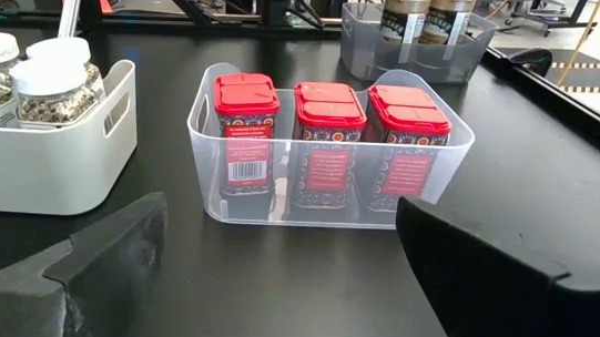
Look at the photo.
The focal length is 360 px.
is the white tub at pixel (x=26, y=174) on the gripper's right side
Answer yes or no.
No

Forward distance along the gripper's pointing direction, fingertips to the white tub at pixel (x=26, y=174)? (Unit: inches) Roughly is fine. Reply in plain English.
Approx. 5 inches.

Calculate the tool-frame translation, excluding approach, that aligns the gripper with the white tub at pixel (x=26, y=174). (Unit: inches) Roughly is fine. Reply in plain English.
Go 6 inches left and 2 inches down.

